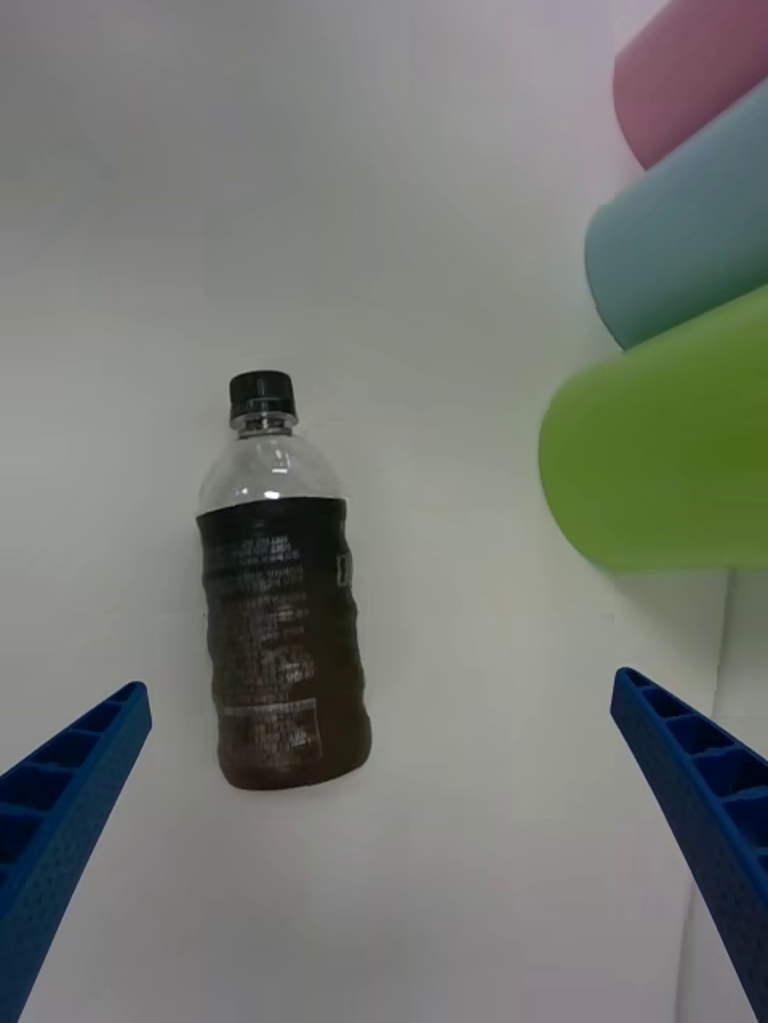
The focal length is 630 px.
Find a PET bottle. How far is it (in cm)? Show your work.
Location: (284, 641)
Opposite edges: (259, 371), (298, 787)
Span in pixels = sqrt((298 - 259)**2 + (787 - 371)**2) = 418 px
Actual span ~ 18.0 cm
Distance = focal length * actual span / span in pixels = 630 * 18.0 / 418 = 27.1 cm
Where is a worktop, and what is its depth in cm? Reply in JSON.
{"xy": [450, 288], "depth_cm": 40.3}
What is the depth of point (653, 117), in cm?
48.4
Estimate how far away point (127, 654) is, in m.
0.29
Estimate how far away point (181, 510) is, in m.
0.31
